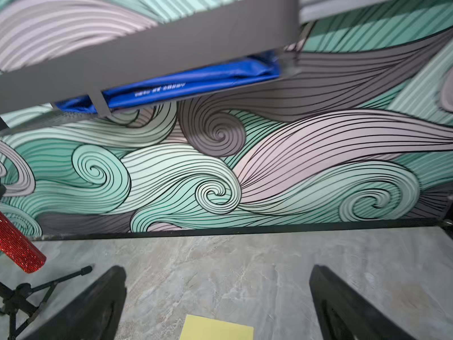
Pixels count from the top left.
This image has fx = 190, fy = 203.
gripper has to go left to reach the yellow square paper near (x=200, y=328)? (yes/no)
yes

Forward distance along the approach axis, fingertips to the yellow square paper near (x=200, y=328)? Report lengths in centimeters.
around 10.8 cm

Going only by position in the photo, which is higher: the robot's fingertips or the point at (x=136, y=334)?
the robot's fingertips

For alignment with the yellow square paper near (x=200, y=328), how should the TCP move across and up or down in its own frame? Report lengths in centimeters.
2.7 cm left, 27.5 cm down

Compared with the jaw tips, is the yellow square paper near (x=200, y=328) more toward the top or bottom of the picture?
bottom

